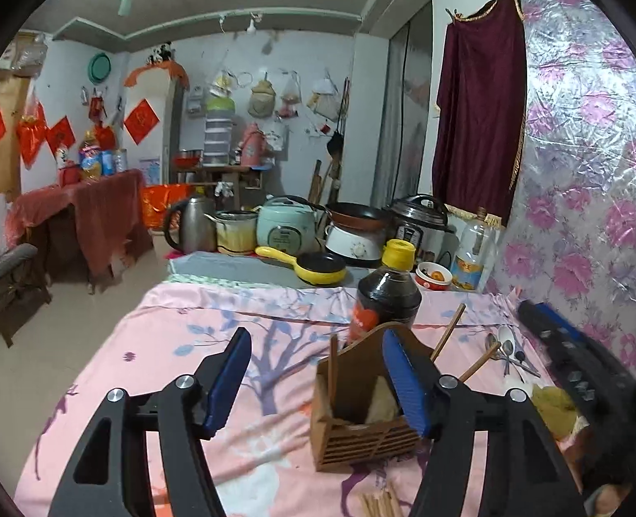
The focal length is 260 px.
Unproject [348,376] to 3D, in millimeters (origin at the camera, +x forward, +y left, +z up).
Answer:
(248, -33, -124)

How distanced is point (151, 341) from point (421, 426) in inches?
19.82

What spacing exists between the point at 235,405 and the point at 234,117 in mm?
2185

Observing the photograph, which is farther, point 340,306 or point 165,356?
point 340,306

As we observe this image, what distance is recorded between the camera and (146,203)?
1.640 m

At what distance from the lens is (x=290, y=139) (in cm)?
220.4

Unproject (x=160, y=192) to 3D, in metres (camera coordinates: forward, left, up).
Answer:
(1.670, 1.233, 0.530)

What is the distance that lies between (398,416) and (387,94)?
242.5cm

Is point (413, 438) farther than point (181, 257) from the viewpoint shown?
No

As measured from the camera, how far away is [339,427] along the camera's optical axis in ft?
0.674

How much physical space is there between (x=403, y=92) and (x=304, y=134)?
1.044m

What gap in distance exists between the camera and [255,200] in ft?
6.951

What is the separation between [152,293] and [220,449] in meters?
0.446

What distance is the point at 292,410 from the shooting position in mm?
326

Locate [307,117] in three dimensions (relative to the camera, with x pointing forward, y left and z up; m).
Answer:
(2.129, 0.099, 1.318)

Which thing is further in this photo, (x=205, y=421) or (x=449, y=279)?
(x=449, y=279)

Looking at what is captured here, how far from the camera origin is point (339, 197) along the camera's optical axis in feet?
7.513

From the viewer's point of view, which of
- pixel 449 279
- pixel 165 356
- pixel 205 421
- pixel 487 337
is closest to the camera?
pixel 205 421

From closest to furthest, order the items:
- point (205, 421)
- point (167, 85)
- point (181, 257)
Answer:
point (205, 421) < point (181, 257) < point (167, 85)

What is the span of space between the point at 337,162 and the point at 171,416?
2.382m

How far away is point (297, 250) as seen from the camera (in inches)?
33.88

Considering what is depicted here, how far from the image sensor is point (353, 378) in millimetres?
250

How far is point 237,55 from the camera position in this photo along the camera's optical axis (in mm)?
1804
